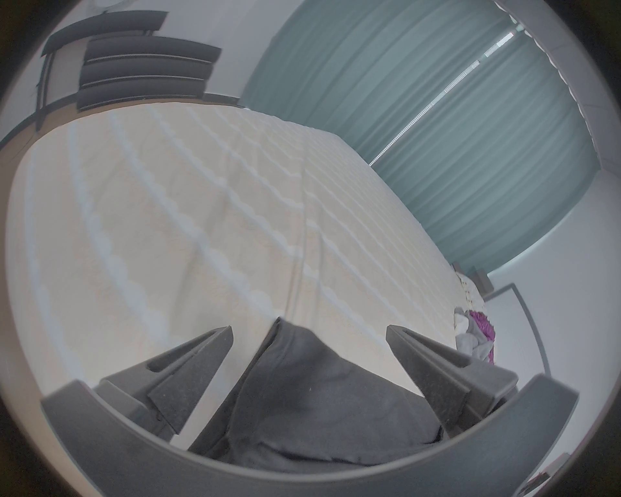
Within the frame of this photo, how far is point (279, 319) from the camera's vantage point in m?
0.153

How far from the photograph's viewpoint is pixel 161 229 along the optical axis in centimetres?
12.4

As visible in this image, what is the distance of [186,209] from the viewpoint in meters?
0.150

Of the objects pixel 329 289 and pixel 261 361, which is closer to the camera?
pixel 261 361

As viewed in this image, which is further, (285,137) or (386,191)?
(386,191)

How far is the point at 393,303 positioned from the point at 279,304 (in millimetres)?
239

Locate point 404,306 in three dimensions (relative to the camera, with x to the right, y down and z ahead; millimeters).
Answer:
(198, 120, 314)

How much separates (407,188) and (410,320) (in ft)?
4.444

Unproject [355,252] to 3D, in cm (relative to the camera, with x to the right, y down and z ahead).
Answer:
(8.5, 0.7, 30.5)

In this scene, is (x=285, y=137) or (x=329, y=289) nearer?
(x=329, y=289)

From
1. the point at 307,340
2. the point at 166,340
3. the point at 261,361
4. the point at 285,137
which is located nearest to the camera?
the point at 166,340

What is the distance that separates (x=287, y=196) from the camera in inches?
10.51

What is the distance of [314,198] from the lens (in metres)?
0.319

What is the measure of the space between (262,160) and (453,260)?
1.947 m

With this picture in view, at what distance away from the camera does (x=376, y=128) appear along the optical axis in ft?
3.750

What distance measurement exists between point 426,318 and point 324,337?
341 millimetres

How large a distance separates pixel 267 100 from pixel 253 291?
2.013 metres

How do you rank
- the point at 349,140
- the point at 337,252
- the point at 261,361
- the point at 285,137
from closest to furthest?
the point at 261,361 → the point at 337,252 → the point at 285,137 → the point at 349,140

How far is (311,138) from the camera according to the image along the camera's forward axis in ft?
1.961

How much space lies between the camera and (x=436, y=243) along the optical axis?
1.396 m

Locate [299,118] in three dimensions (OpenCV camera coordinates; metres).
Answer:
(-0.104, -1.241, 1.343)

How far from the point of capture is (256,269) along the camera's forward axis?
0.548ft

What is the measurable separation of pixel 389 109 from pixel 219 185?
151.8 cm
